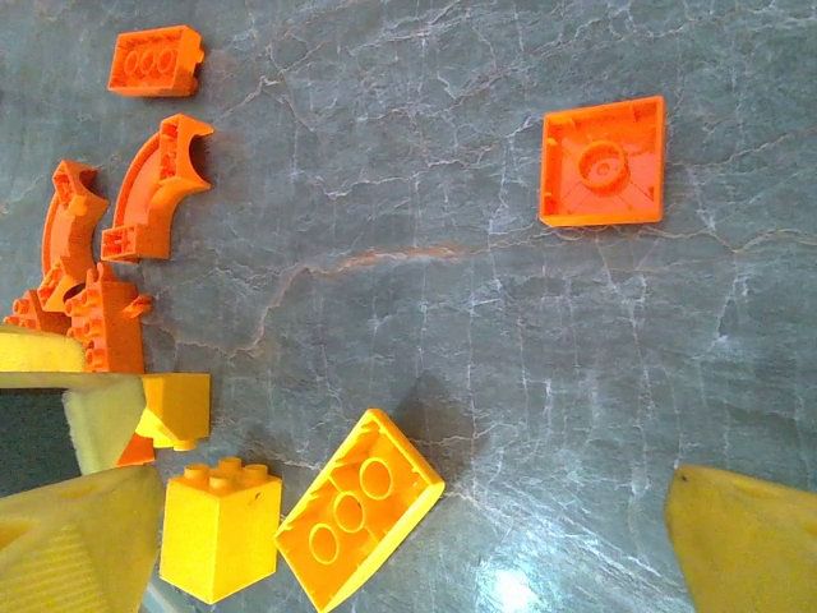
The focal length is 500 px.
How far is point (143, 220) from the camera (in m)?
0.25
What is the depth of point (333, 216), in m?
0.20
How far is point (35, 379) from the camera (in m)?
0.15
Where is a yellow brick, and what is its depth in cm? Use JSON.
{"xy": [222, 511], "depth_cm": 18.1}
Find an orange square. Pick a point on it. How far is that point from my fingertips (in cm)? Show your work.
Where the fingertips would meet: pixel (415, 490), depth ≈ 9.3 cm
Orange square: pixel (603, 152), depth ≈ 13.9 cm
Forward = object depth - fingertip depth = 13.9 - 9.3 = 4.6 cm
Right of the fingertips ≈ 5.3 cm
Down from the fingertips ≈ -7.7 cm
Straight-line distance = √(forward² + right² + down²) = √(4.6² + 5.3² + (-7.7)²) = 10.4 cm
